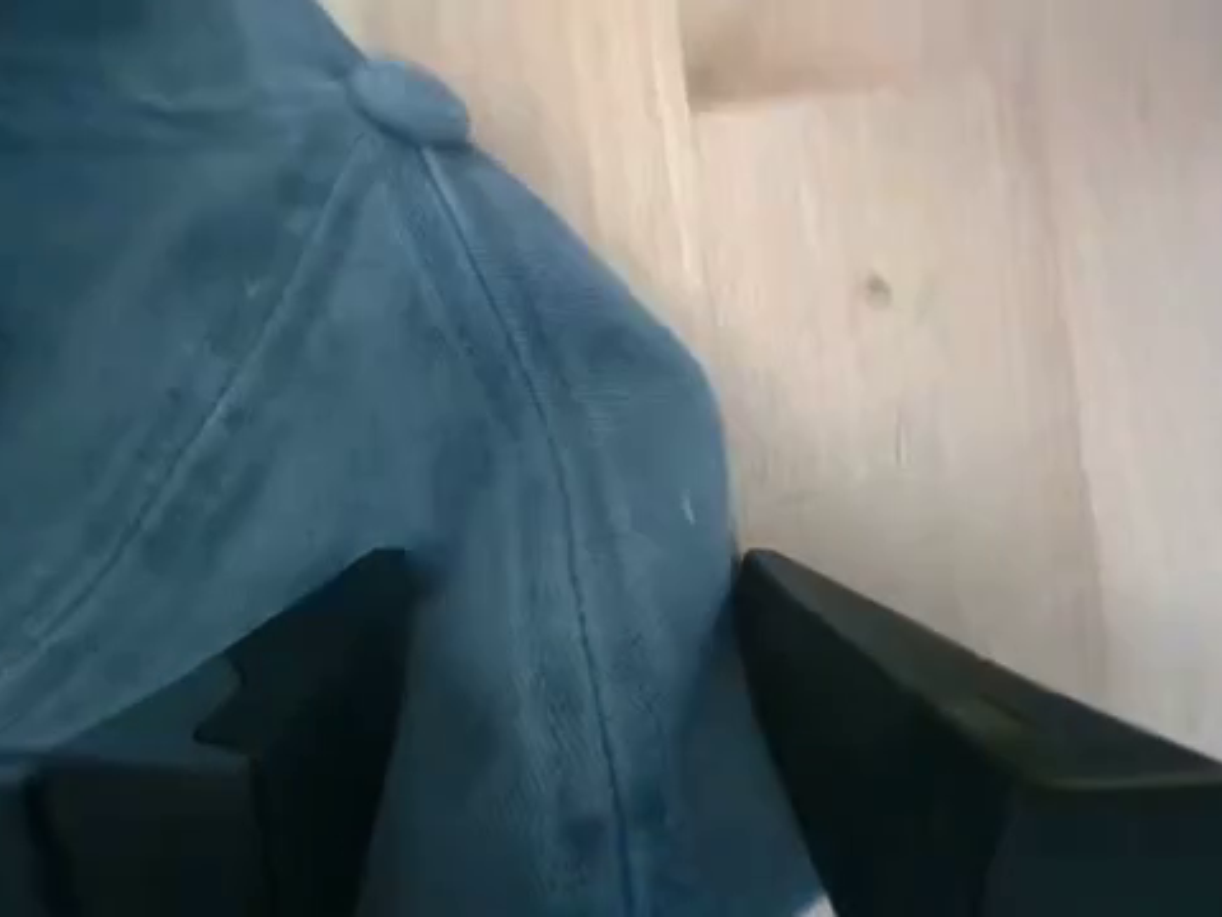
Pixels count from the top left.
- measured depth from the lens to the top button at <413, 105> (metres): 0.11
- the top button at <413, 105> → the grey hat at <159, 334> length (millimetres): 43
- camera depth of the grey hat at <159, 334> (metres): 0.10
